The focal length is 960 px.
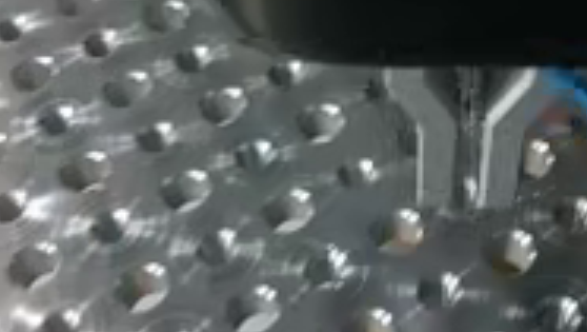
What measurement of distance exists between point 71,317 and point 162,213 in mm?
24

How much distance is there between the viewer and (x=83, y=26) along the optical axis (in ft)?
0.68

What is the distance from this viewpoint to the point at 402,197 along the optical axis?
0.17 m

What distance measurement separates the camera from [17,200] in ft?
0.60

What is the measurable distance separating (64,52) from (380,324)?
0.09 m

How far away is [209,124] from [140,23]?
32 millimetres

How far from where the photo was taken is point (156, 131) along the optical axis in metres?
0.19

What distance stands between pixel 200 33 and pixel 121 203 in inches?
1.67

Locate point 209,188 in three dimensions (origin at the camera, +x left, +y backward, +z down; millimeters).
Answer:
(15, -180, 4)

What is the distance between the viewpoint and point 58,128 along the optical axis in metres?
0.19

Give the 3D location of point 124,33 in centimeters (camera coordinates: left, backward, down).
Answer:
(3.5, -20.5, -2.8)

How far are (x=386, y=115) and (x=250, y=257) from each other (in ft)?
0.13

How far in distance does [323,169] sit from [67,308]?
0.166 ft

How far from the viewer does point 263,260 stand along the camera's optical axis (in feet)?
0.56

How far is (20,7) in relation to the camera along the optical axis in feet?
0.70

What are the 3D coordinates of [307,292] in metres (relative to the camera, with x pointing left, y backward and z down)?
(-0.002, -0.165, 0.022)

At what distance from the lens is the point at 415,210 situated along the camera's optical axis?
0.17 m

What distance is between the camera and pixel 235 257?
0.561 ft
